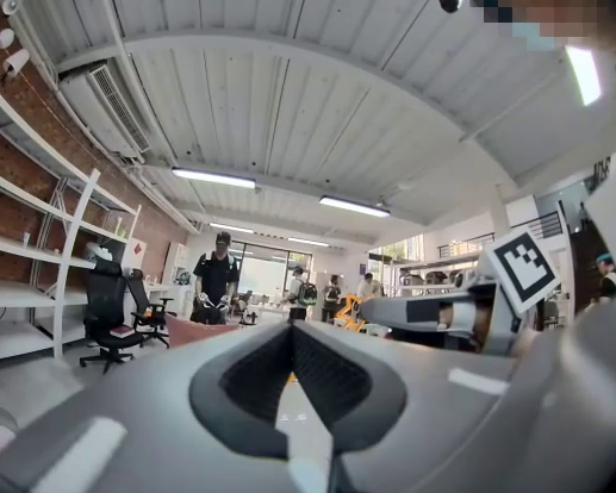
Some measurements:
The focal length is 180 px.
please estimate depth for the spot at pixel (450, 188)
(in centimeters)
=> approximately 243.9 centimeters
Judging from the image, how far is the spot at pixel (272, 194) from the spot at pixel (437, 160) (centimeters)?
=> approximately 268.5 centimeters
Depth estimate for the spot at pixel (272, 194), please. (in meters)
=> approximately 3.246 meters
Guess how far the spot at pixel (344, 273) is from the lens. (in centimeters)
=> approximately 519.7 centimeters
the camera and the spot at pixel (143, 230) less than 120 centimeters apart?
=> no
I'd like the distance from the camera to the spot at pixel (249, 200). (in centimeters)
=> approximately 357.0 centimeters
